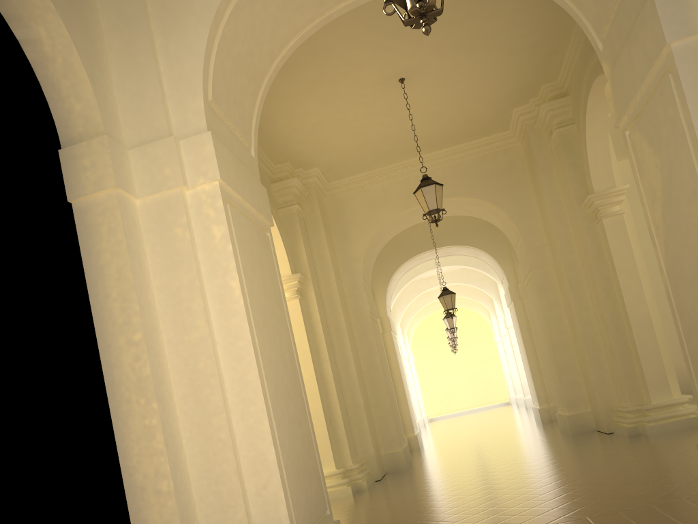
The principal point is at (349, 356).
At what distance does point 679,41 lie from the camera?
14.4 ft

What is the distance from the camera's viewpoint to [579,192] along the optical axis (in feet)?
35.9

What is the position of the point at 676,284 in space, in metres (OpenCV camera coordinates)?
(2.92, -0.65, 5.32)

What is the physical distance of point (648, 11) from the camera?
4523 millimetres

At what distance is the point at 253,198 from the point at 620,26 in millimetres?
3594

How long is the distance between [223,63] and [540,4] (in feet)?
18.4

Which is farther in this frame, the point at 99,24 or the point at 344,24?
the point at 344,24

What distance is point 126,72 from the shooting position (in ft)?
16.6

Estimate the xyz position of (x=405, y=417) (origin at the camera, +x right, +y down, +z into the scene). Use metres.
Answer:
(1.67, 1.78, 17.53)

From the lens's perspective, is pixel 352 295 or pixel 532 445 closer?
pixel 532 445

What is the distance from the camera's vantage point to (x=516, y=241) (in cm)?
1360

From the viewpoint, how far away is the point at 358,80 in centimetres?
954

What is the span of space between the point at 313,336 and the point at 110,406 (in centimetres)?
723

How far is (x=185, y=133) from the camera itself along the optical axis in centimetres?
505

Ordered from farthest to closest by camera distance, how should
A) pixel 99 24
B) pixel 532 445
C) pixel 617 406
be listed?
1. pixel 532 445
2. pixel 617 406
3. pixel 99 24

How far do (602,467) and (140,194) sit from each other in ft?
21.9

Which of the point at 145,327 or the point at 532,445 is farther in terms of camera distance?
the point at 532,445

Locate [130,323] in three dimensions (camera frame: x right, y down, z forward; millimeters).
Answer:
(-1689, -259, 4616)

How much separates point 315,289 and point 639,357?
6.06 m

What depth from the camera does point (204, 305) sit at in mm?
4838

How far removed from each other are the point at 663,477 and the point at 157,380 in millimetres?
5476

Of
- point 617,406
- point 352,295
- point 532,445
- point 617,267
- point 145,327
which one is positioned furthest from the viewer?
point 352,295

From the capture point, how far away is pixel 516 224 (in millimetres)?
12845
